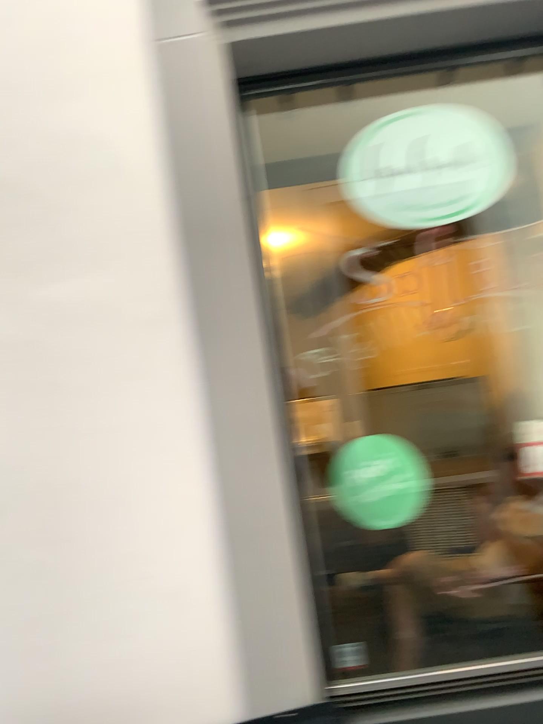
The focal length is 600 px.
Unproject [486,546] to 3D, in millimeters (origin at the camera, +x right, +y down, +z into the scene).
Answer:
(1112, 986, 3102)

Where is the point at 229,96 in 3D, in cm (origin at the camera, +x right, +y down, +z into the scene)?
(-12, -73, 170)

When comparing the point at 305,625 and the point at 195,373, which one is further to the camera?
the point at 305,625

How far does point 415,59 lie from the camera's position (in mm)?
1773

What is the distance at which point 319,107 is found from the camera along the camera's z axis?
2.24 m

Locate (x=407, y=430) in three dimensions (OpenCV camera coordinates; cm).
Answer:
(85, 47, 374)

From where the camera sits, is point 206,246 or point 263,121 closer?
point 206,246

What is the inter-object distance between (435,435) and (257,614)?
8.04 ft

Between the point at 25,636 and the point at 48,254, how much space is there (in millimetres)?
951

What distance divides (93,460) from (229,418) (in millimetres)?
358

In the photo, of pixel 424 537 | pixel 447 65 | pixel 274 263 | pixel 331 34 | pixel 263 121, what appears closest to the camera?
pixel 331 34

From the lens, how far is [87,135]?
1.56 metres

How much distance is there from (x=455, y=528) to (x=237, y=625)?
2.41 metres

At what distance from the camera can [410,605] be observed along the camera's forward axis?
3.11 m

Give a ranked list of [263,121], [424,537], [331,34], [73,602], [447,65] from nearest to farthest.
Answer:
[73,602] → [331,34] → [447,65] → [263,121] → [424,537]

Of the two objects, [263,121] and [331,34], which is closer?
[331,34]

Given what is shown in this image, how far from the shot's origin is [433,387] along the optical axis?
3.71 metres

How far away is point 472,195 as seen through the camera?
6.05ft

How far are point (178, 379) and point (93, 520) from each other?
407mm

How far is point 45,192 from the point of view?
5.09 ft

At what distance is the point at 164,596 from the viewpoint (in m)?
1.48

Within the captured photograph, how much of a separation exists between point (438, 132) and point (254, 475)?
3.84 ft

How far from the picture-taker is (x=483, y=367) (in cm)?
426
